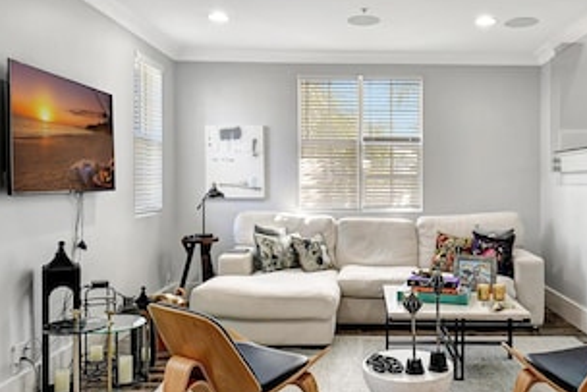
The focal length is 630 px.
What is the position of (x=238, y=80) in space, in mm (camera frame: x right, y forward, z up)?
(-541, 6501, 1190)

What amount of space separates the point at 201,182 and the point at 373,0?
9.31 feet

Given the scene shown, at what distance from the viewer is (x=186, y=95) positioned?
21.4 ft

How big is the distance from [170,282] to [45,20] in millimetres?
3096

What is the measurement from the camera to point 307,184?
21.4 feet

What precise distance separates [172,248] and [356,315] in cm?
205

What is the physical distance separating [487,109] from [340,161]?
162 centimetres

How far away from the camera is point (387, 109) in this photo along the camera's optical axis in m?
6.45

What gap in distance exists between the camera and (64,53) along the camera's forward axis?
409 cm

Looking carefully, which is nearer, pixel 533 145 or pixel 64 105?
pixel 64 105

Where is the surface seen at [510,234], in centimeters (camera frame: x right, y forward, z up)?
(191, 540, -34)

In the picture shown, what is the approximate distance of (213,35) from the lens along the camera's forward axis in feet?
18.9

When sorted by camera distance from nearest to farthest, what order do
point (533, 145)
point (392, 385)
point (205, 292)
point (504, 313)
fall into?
point (392, 385)
point (504, 313)
point (205, 292)
point (533, 145)

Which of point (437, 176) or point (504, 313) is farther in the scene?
point (437, 176)

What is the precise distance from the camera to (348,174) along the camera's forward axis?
649cm

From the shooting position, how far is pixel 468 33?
542 centimetres

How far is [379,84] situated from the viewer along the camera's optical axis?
254 inches

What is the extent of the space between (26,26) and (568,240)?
4555 millimetres

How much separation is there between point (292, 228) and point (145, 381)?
2213 millimetres

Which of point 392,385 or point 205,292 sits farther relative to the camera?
point 205,292

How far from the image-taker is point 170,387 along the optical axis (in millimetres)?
2696

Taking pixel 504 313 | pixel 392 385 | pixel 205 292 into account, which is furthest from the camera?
pixel 205 292

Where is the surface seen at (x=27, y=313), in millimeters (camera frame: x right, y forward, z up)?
(-1452, 3734, -645)
